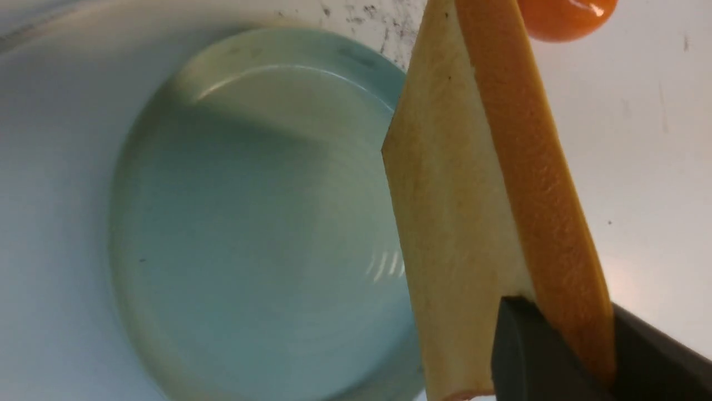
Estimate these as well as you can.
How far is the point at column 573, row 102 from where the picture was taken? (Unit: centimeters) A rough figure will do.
39
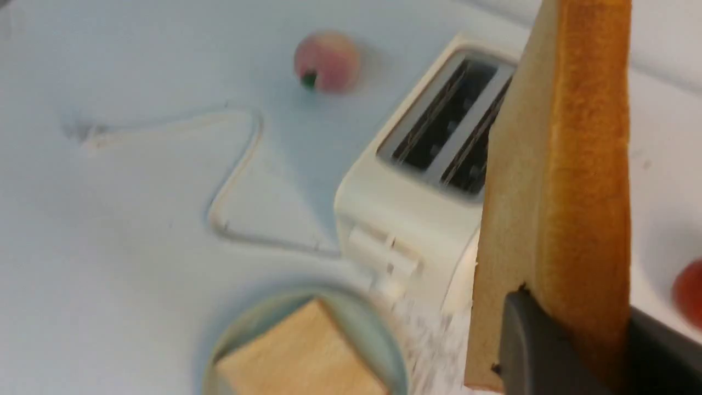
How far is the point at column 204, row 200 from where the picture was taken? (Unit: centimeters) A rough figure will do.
58
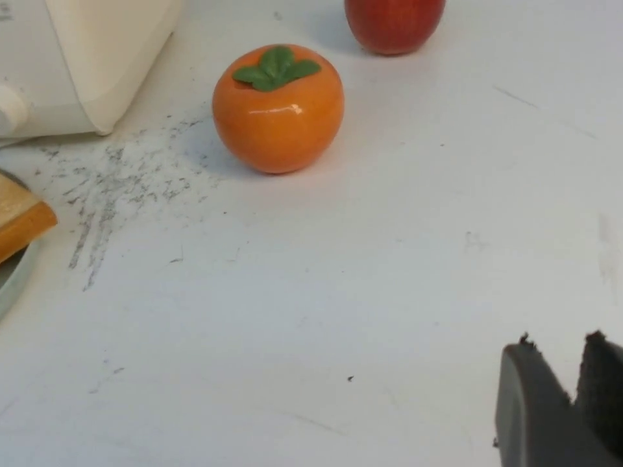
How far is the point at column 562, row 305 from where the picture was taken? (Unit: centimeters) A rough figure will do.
27
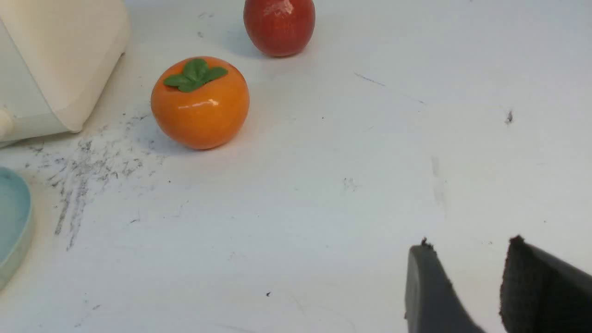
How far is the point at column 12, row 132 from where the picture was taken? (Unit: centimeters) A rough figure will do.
38
